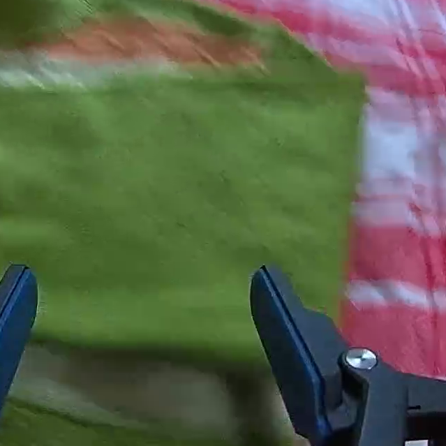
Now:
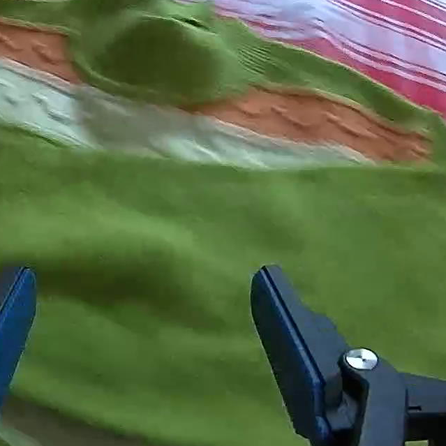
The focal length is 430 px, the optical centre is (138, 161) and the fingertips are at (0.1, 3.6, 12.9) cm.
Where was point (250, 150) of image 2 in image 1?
[69, 73]
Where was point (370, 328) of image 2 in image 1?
[163, 223]
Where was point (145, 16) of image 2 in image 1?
out of view
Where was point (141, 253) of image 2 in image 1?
out of view
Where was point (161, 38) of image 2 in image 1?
out of view
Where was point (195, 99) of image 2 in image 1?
[30, 39]
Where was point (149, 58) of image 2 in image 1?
out of view
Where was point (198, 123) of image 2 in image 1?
[30, 58]
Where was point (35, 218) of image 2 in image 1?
out of view
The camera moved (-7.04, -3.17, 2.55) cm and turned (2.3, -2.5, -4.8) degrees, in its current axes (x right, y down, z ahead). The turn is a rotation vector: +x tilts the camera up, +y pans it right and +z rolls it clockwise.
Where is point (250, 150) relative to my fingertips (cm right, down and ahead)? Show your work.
In image 1: (69, 73)
Lens distortion: small
Without the rotation = (69, 73) rotated by (-2.3, 2.5, 4.8) degrees = (95, 87)
Disparity in x = 95 - 250 = -155 px
Pixels from centre = 95 - 138 = -43 px
Depth = (focal length * move right - pixels from centre * move ahead) / disparity = (430 * (-7.04) - (-43) * 2.55) / (-155) = (-3027.2 - (-109.65)) / (-155) = -2917.55 / (-155) = 18.8 cm
Right of the camera = (x - centre x) * depth / focal length = (250 - 138) * 18.8 / 430 = 4.9 cm
Down from the camera = (y - centre y) * depth / focal length = (150 - 161) * 18.8 / 430 = -0.5 cm
From the fingertips = (right, down, depth) - fingertips = (4.9, -0.5, 18.8) - (0.1, 3.6, 12.9) = (4.8, -4.1, 5.9) cm
Between the fingers? no
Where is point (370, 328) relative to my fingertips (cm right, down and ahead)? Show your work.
In image 1: (163, 223)
Lens distortion: too large to triangulate
Depth by eye: about 12.5 cm
Right of the camera: about 8.0 cm
Down from the camera: about 5.8 cm
From the fingertips = (right, down, depth) - fingertips = (8.0, 5.8, 12.5) - (0.1, 3.6, 12.9) = (7.9, 2.2, -0.4) cm
Between the fingers? no
